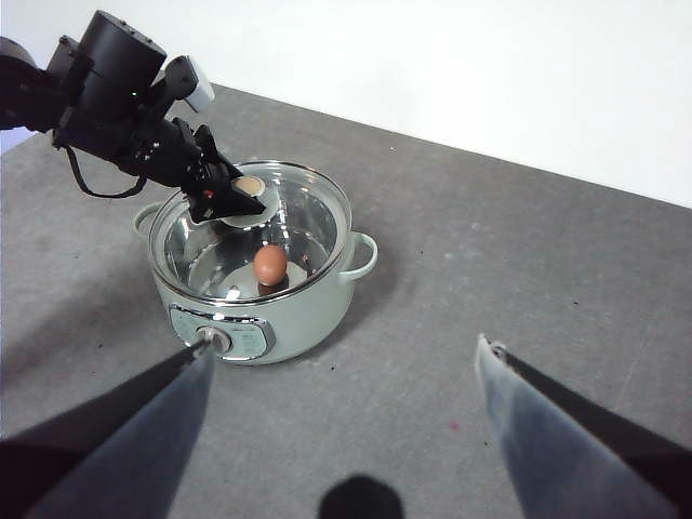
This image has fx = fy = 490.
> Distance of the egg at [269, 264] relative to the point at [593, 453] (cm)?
53.8
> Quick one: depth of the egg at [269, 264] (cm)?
60.1
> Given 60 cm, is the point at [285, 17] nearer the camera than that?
No.
